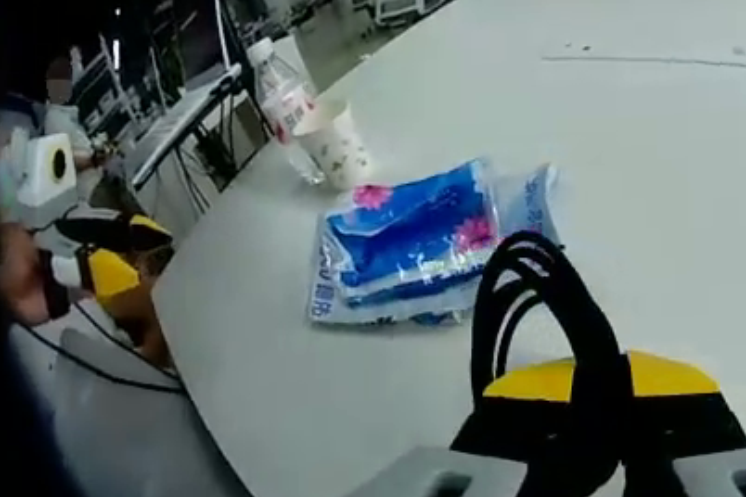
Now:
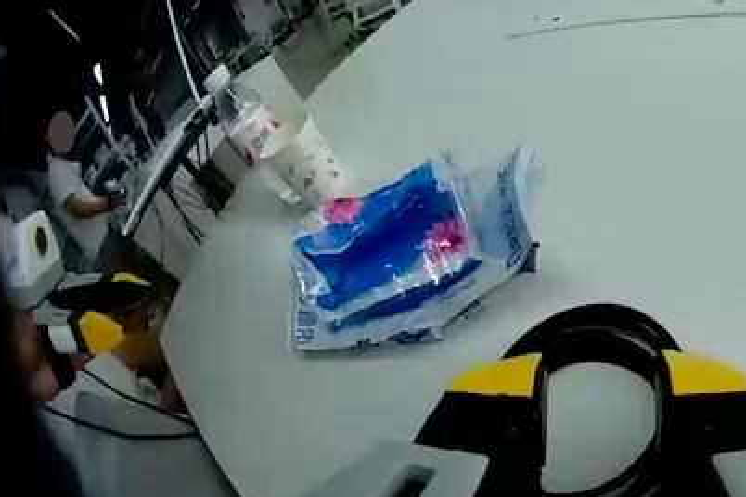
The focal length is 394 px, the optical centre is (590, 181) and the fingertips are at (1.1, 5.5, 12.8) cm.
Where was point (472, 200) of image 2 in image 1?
[499, 203]
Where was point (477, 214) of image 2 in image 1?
[503, 216]
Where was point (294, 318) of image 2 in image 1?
[311, 290]
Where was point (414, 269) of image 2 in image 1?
[441, 259]
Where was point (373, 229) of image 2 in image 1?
[409, 218]
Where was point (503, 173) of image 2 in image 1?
[532, 184]
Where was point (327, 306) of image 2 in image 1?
[349, 283]
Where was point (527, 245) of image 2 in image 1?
[556, 247]
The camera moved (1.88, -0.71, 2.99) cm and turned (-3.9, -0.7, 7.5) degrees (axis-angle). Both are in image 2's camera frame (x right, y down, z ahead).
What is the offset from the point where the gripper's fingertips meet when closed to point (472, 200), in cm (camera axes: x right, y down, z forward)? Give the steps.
In image 1: (499, 203)
Lens distortion: too large to triangulate
Estimated depth ≈ 25.1 cm
Right of the camera ≈ -7.7 cm
Down from the camera ≈ 1.3 cm
From the fingertips = (right, down, depth) - fingertips = (-7.7, 1.3, 25.1) - (1.1, 5.5, 12.8) = (-8.8, -4.2, 12.3) cm
Between the fingers? no
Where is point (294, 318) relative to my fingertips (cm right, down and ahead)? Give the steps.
In image 1: (311, 290)
Lens distortion: too large to triangulate
Estimated depth ≈ 20.9 cm
Right of the camera ≈ -21.1 cm
Down from the camera ≈ 9.8 cm
From the fingertips = (right, down, depth) - fingertips = (-21.1, 9.8, 20.9) - (1.1, 5.5, 12.8) = (-22.2, 4.3, 8.1) cm
Between the fingers? no
